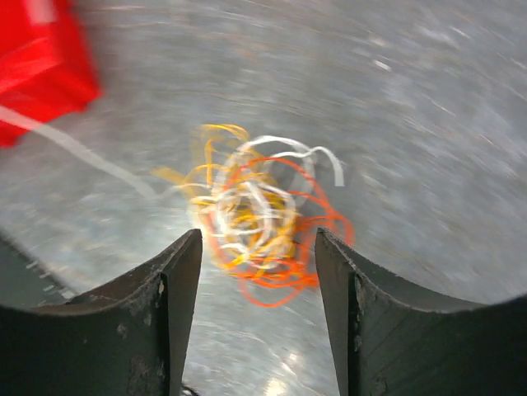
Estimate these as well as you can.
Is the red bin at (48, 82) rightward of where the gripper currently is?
no
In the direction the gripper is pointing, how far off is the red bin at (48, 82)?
180mm
